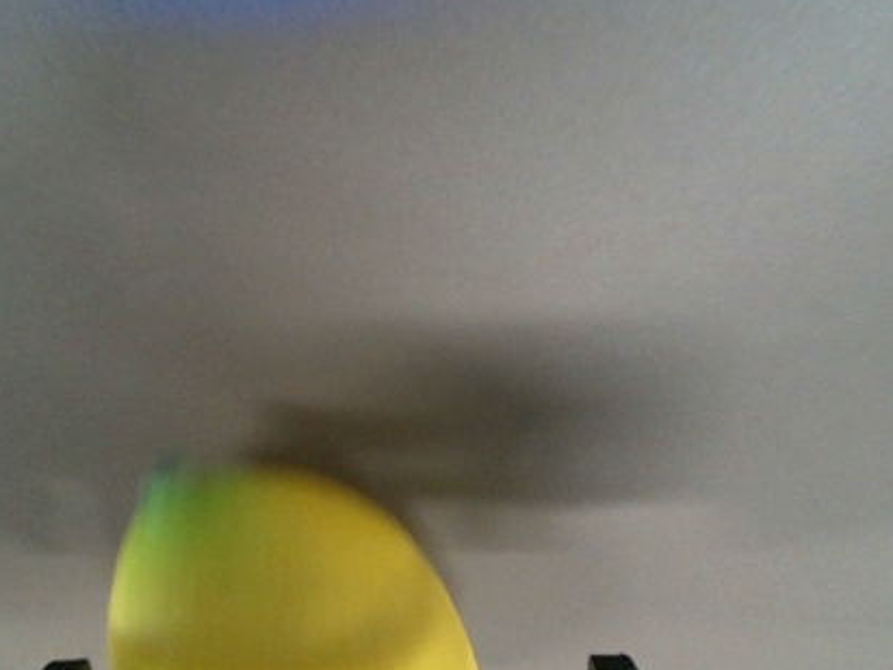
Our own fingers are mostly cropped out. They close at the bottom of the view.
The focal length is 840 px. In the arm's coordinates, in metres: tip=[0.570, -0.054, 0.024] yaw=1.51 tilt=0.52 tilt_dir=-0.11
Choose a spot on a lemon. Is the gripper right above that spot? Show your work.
Lemon: pixel (293, 664)
Spot straight below the gripper: (344, 668)
Gap right in the image ≈ -0.006 m
Gap up in the image ≈ 0.023 m
Image right, in the arm's axes = (cos(yaw), sin(yaw)) = (cos(1.51), sin(1.51)) = (0.061, 0.998)
Image up, in the arm's axes = (-sin(yaw), cos(yaw)) = (-0.998, 0.061)
Move = gap right × image right + gap up × image up = -0.006 × (0.061, 0.998) + 0.023 × (-0.998, 0.061) = (-0.023, -0.005) m
Target = tip + move = (0.570, -0.054) + (-0.023, -0.005) = (0.547, -0.059) m
Length of the move = √((-0.023)² + (-0.005)²) = 0.024 m
Lined up (within 0.02 m)? 0.024 ≥ 0.02, so no
